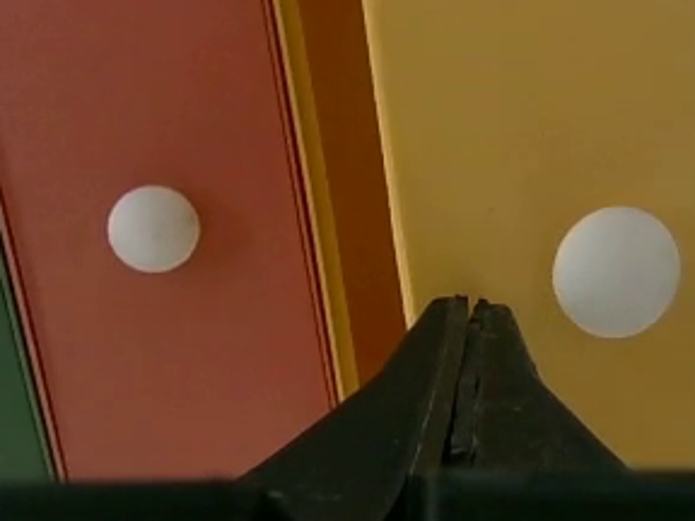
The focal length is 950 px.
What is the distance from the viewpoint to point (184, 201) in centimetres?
24.0

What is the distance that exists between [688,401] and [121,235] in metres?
0.144

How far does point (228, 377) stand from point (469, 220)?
0.128 m

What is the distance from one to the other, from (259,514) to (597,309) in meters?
0.115

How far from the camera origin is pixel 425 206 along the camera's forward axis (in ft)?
0.471

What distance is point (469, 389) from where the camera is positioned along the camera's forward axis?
10.5 cm

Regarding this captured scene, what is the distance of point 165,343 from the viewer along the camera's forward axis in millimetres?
252

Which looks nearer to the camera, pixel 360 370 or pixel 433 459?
pixel 433 459

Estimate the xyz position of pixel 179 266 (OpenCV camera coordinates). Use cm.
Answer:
(-4.1, 0.1, 24.8)

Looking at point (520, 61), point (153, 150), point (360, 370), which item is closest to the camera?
point (520, 61)

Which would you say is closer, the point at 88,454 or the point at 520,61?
the point at 520,61

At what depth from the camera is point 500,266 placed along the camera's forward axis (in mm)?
146

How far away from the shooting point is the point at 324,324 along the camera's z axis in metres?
0.257

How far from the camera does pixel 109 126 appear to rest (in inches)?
9.36

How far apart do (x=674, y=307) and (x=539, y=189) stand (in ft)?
0.102

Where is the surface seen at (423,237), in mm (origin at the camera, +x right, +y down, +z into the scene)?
(12, -4, 144)

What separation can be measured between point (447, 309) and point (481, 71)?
0.036m

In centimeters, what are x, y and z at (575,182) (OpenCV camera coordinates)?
(3.5, -1.2, 14.4)

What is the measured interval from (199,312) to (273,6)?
0.080 m

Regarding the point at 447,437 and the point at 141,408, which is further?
the point at 141,408

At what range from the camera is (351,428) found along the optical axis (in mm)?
95

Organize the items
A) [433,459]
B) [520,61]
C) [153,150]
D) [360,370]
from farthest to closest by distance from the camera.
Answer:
[360,370], [153,150], [520,61], [433,459]

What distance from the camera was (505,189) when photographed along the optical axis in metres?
0.143
